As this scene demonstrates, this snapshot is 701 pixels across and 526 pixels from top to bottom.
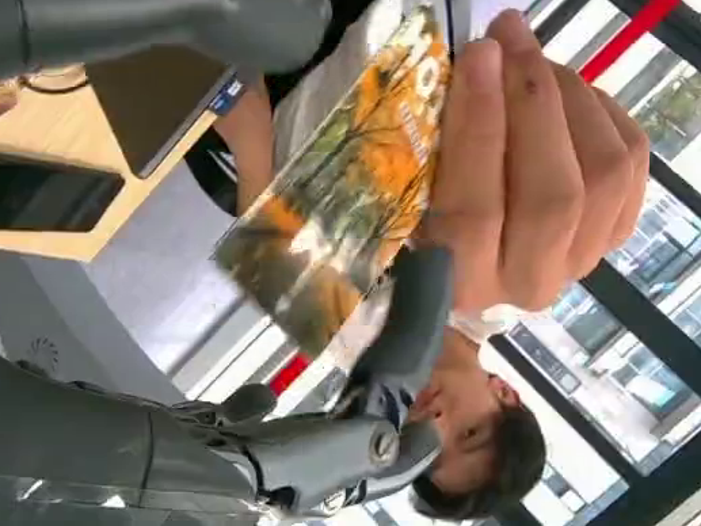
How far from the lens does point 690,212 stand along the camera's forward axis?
122.87 inches

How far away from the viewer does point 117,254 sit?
2.22m

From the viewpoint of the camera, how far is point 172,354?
337.7 cm

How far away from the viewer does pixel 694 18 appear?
3.07 m

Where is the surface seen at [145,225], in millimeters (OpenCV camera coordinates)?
(-785, -142, 2232)

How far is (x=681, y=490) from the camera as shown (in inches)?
117.62

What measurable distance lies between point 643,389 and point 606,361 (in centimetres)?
23.2

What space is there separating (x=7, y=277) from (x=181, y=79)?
1261mm

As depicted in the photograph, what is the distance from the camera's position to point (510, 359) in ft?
11.19

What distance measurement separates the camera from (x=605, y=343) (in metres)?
3.23

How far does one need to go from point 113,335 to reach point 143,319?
147.5cm

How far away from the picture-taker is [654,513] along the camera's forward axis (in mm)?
3024

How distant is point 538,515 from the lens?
330.6cm

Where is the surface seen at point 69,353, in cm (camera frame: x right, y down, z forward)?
(-61.4, 19.7, 125.6)

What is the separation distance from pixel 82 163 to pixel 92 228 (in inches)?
4.18

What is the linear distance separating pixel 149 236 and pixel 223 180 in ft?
4.74

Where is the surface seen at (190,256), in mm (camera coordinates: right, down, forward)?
(-740, -27, 2694)
